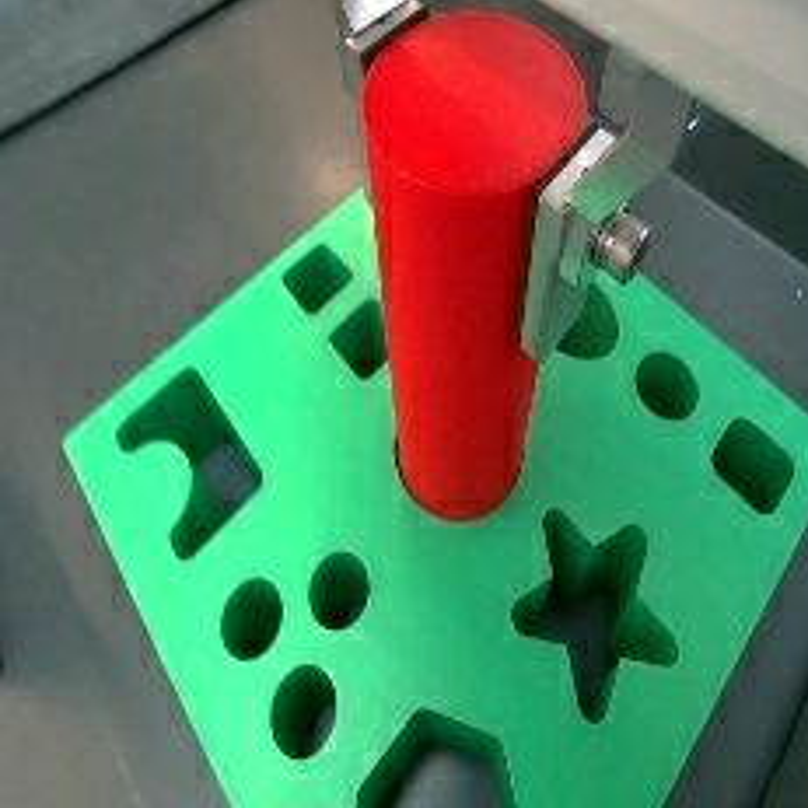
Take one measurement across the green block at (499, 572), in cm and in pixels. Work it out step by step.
Physical size ~ 25.0 cm
Opposite edges: (129, 381), (722, 688)
Size in pixels = sqrt((722 - 129)**2 + (688 - 381)**2) = 668 px
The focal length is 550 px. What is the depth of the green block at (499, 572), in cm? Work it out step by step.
Distance = focal length * physical size / size in pixels = 550 * 25.0 / 668 = 20.6 cm
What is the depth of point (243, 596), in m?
0.20
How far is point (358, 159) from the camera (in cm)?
37.2
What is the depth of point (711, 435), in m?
0.22
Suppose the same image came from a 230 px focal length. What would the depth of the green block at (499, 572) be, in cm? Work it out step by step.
Distance = focal length * physical size / size in pixels = 230 * 25.0 / 668 = 8.6 cm
